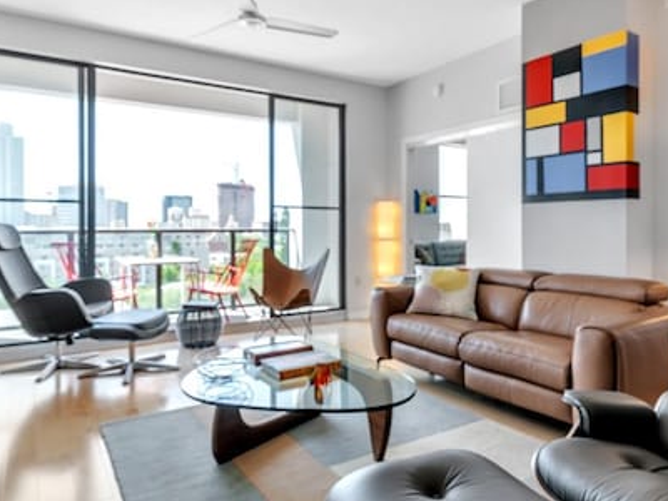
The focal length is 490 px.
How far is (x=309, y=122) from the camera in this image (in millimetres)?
5822

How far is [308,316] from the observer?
543cm

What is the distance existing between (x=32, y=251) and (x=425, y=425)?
365 cm

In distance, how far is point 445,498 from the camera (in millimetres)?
1343

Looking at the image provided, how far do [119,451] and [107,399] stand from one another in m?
0.85

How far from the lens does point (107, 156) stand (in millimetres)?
4812

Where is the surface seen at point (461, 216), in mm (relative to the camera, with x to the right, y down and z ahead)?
(1782, -489, 6811)

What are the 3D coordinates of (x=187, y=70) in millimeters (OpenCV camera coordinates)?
(-1449, -1792, 4804)

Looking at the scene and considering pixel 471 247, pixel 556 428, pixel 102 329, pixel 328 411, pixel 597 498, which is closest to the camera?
pixel 597 498

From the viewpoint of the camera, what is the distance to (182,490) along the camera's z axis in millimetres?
2163

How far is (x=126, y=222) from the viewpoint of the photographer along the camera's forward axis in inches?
203

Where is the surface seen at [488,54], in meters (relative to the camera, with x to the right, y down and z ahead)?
(1.55, -1.97, 4.80)

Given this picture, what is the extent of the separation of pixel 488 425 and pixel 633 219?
1.73m

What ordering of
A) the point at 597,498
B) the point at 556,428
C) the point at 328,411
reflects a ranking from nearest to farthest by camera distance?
the point at 597,498 → the point at 328,411 → the point at 556,428

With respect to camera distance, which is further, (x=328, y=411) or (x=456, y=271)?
(x=456, y=271)

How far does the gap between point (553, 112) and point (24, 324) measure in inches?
162

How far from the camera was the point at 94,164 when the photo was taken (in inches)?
176

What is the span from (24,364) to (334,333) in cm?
276

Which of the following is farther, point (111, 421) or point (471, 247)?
point (471, 247)

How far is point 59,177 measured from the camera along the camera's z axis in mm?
4372

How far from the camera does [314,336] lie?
5033 mm

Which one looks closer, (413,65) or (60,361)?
(60,361)

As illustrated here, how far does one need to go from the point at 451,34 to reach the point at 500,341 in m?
2.96
